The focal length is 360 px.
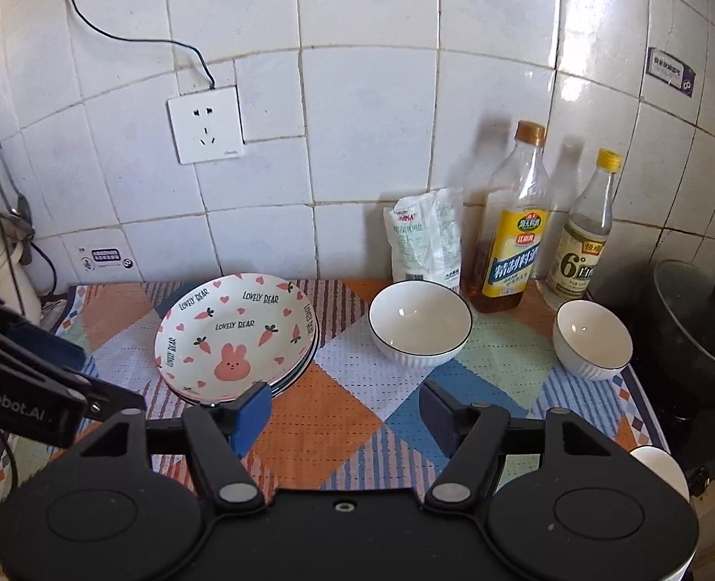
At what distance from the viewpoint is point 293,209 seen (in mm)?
463

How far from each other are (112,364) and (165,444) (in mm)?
443

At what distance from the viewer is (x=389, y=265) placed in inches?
20.60

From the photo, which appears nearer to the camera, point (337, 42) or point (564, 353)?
point (337, 42)

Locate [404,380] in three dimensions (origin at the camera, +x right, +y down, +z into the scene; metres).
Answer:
(0.055, 0.103, 0.401)

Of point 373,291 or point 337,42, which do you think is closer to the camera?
point 337,42

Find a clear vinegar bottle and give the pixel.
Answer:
[582,234]

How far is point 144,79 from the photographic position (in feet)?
1.061

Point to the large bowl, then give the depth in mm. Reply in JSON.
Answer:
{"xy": [420, 326], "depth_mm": 431}

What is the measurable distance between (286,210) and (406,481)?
35.7 centimetres

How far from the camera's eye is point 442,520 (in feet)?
0.163

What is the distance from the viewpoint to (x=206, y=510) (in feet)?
0.161

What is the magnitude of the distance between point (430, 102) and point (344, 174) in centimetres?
14.0

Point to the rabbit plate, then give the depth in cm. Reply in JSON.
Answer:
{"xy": [236, 333], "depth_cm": 42.3}

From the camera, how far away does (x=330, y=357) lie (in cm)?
42.7

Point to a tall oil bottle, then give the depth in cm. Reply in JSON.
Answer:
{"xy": [514, 224], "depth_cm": 39.2}

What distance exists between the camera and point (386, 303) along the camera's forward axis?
428mm

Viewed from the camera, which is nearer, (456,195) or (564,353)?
(564,353)

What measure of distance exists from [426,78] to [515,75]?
11.1 cm

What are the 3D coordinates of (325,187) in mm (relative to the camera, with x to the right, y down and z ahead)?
(-39, -131, 443)

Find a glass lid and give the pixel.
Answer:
(693, 316)

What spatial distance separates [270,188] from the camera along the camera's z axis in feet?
1.447

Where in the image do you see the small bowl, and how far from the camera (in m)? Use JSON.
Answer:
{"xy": [592, 343], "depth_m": 0.403}
